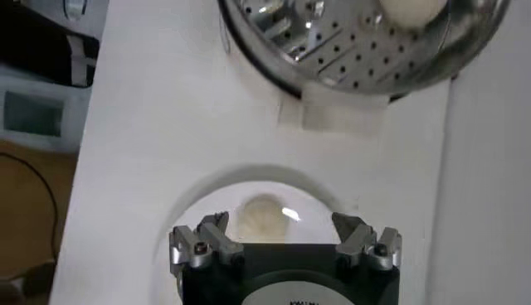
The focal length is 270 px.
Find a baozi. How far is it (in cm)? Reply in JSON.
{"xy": [261, 218], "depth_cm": 43.1}
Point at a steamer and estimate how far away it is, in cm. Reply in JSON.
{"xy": [332, 58], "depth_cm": 30.9}
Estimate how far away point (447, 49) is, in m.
0.307
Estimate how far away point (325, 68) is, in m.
0.308
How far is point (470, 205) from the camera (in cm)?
48.0
